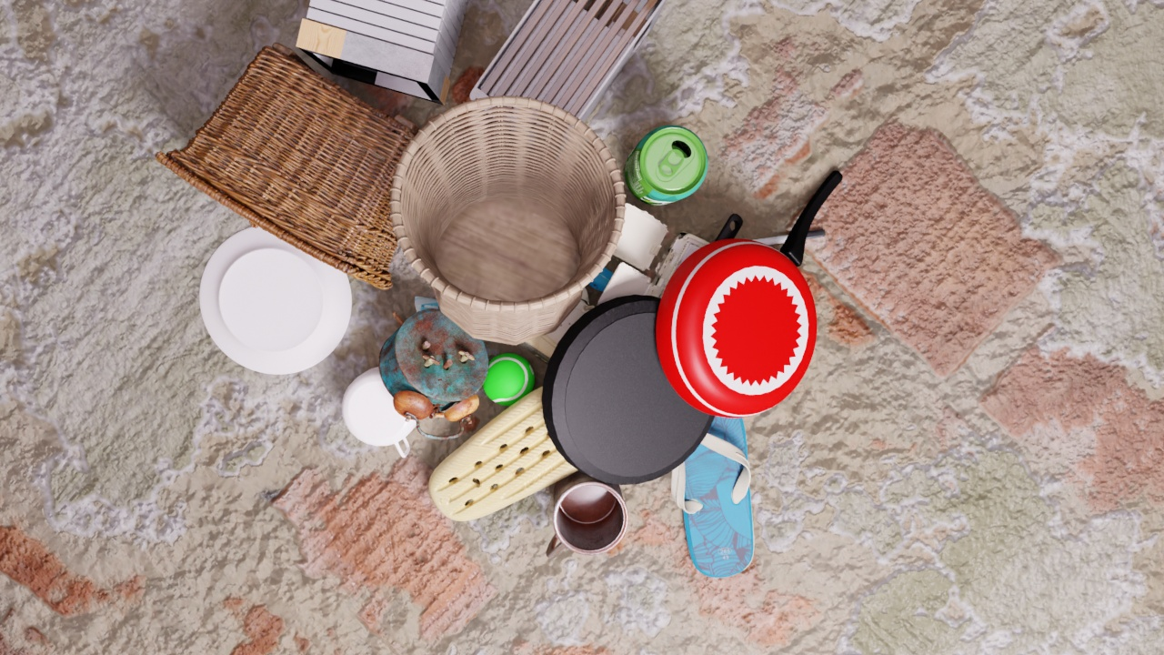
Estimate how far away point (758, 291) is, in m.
0.951
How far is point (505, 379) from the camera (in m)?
1.002
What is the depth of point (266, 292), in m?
1.032
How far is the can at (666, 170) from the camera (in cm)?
97.3
